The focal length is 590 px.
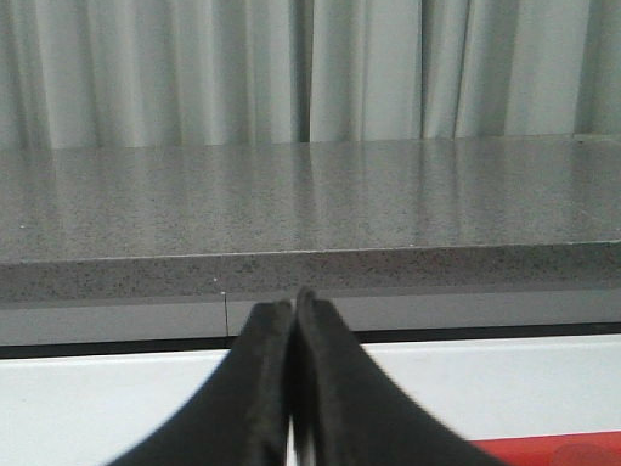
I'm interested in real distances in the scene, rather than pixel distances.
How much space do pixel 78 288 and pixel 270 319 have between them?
49.3 cm

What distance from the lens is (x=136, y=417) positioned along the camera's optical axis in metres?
0.484

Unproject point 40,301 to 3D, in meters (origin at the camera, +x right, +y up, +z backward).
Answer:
(-0.254, -0.064, -0.561)

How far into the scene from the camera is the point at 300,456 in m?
0.102

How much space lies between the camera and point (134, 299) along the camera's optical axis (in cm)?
56.9

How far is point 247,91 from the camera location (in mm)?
1079

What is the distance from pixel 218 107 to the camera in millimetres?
1048

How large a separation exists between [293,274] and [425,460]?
0.497m

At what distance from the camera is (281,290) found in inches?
22.44

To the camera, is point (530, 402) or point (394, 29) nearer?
point (530, 402)

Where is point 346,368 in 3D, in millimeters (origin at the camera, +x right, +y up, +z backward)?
(6, -21, -93)

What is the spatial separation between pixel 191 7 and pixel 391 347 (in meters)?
0.714

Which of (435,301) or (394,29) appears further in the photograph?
(394,29)

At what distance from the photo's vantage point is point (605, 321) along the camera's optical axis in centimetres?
61.1

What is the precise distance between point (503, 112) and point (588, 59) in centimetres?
16.7

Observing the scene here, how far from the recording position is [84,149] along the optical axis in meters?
1.087

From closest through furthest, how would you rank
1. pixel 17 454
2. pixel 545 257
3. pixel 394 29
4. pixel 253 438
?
pixel 253 438, pixel 17 454, pixel 545 257, pixel 394 29

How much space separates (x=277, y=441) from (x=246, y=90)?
1.045 metres

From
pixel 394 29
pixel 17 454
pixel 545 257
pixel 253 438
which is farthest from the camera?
pixel 394 29

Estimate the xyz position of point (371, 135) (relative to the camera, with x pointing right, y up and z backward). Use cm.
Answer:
(11.1, 17.7, -108.0)

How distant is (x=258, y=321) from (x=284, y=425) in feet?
0.088

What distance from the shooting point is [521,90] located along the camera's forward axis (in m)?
1.071

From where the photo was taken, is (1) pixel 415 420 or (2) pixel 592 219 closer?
(1) pixel 415 420
